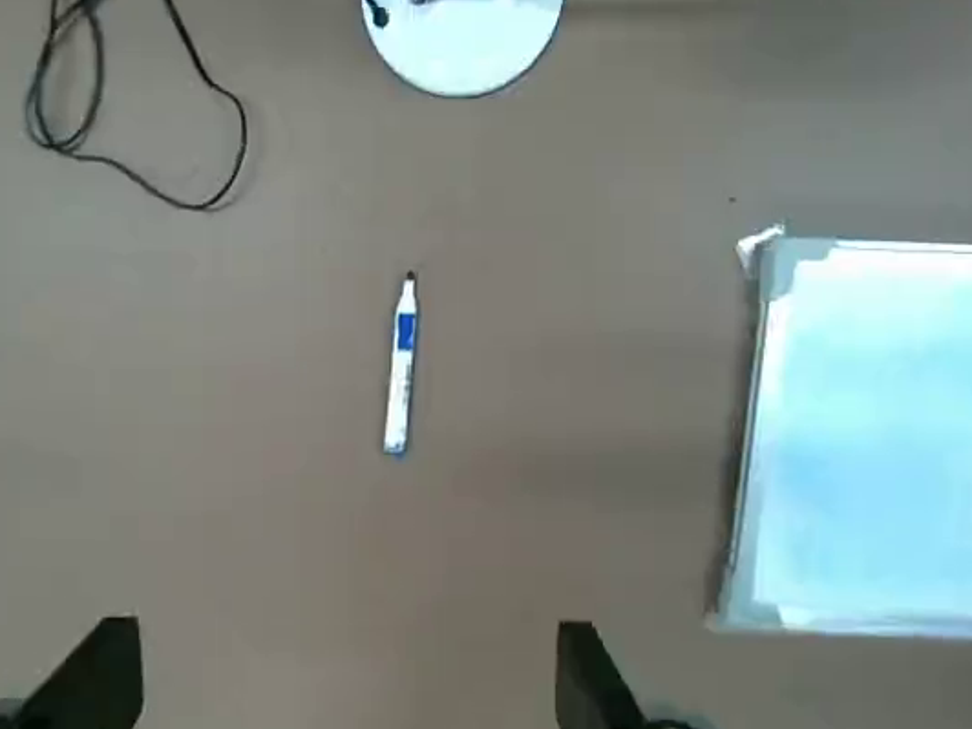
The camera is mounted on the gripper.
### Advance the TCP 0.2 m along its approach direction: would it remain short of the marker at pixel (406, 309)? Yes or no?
yes

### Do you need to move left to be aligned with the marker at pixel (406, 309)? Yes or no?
no

